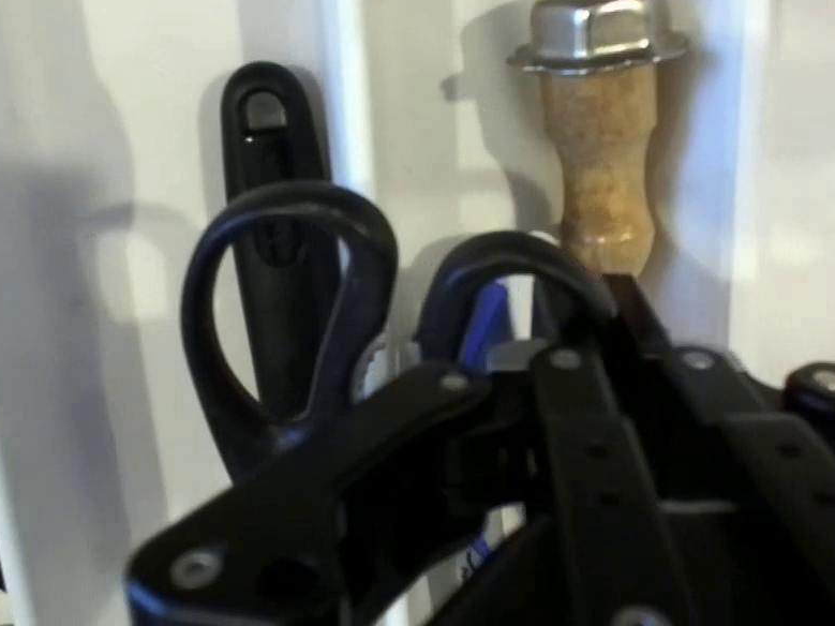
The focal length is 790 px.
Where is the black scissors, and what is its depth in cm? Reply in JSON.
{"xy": [315, 204], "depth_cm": 15.1}
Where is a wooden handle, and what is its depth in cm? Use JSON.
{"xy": [600, 104], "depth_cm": 19.4}
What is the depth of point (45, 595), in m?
0.200
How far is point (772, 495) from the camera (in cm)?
8.9
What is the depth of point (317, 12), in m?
0.204
